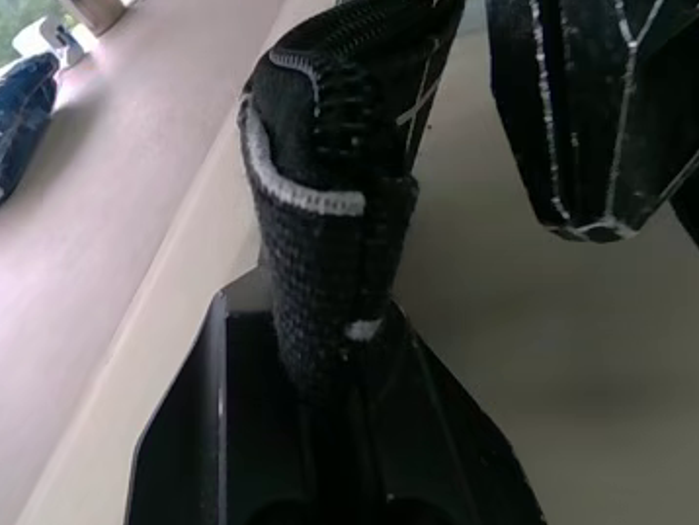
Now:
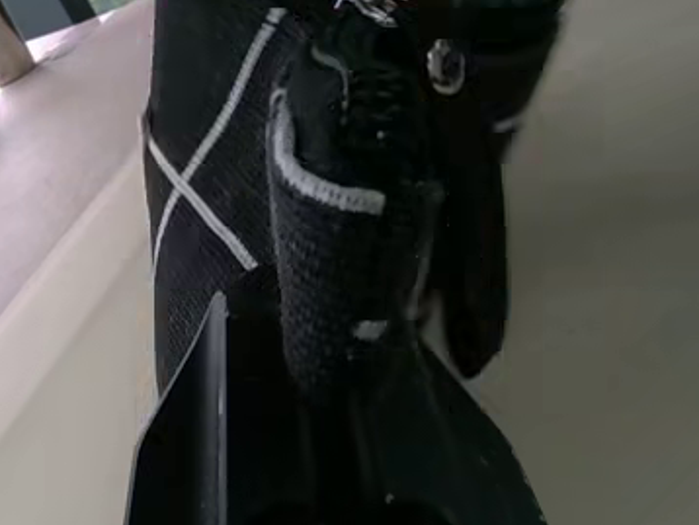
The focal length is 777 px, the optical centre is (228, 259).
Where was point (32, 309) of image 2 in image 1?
[189, 238]
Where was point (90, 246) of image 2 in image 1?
[231, 171]
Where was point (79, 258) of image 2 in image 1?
[222, 184]
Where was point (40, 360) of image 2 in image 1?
[210, 282]
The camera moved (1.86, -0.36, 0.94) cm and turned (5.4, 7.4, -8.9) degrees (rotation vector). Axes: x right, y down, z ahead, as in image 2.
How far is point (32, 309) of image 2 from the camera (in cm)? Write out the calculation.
Same point in image 1: (189, 238)
Lens distortion: small
Without the rotation = (189, 238) rotated by (-5.4, -7.4, 8.9) degrees = (85, 298)
Disparity in x = 85 - 32 = 53 px
Pixels from centre = 85 - 228 = -143 px
Depth = (focal length * move right - pixels from centre * move ahead) / disparity = (777 * 1.86 - (-143) * 0.94) / 53 = (1445.22 - (-134.42)) / 53 = 1579.64 / 53 = 29.8 cm
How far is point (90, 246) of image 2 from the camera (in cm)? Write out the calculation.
Same point in image 1: (231, 171)
Lens distortion: small
Without the rotation = (231, 171) rotated by (-5.4, -7.4, 8.9) degrees = (139, 238)
Disparity in x = 139 - 90 = 49 px
Pixels from centre = 139 - 228 = -89 px
Depth = (focal length * move right - pixels from centre * move ahead) / disparity = (777 * 1.86 - (-89) * 0.94) / 49 = (1445.22 - (-83.66)) / 49 = 1528.88 / 49 = 31.2 cm
